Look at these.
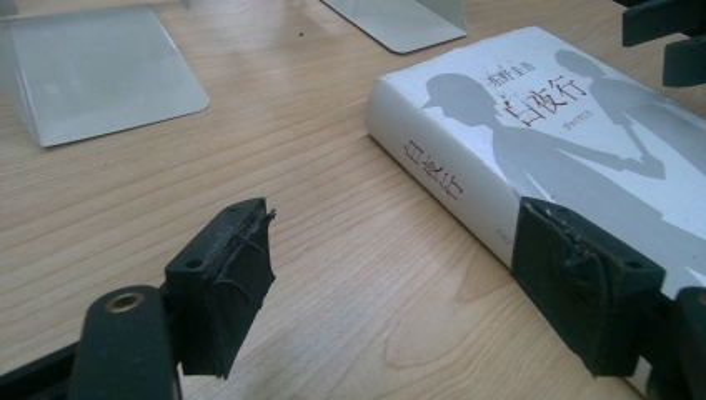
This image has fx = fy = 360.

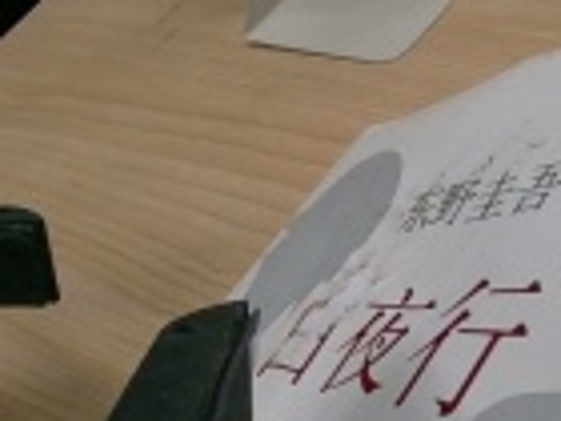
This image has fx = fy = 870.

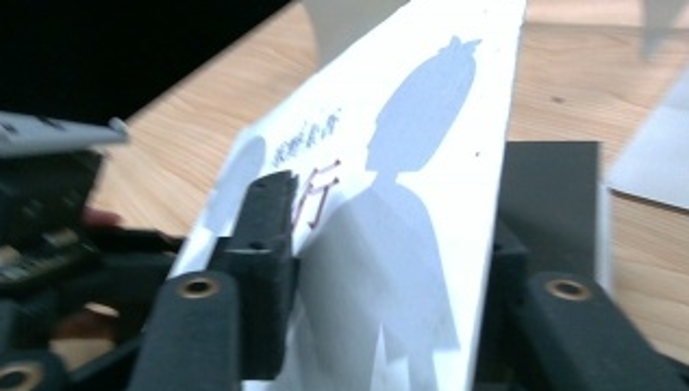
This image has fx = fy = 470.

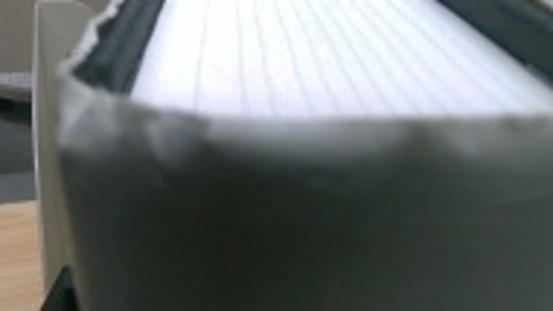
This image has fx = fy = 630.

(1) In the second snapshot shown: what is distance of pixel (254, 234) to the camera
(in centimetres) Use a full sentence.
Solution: Seen from the camera, pixel (254, 234) lies at a depth of 26.8 cm.
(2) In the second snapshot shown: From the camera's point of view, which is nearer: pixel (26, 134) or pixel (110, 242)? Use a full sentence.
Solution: Looking at pixel (26, 134) and pixel (110, 242), the camera sits closer to pixel (110, 242).
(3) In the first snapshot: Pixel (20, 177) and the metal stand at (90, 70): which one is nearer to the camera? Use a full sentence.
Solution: Of pixel (20, 177) and the metal stand at (90, 70), the lower depth value goes to pixel (20, 177).
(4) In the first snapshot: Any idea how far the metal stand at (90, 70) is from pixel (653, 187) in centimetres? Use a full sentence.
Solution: The actual distance between the metal stand at (90, 70) and pixel (653, 187) is close to 30.7 cm.
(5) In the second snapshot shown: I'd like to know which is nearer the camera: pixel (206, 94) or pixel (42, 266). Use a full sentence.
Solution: Of pixel (206, 94) and pixel (42, 266), the shallower in depth is pixel (42, 266).
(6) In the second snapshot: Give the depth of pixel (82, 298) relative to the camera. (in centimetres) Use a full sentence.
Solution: Seen from the camera, pixel (82, 298) lies at a depth of 29.4 cm.
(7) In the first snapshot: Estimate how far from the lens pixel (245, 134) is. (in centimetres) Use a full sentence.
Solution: Pixel (245, 134) appears at a camera distance of 20.4 cm.
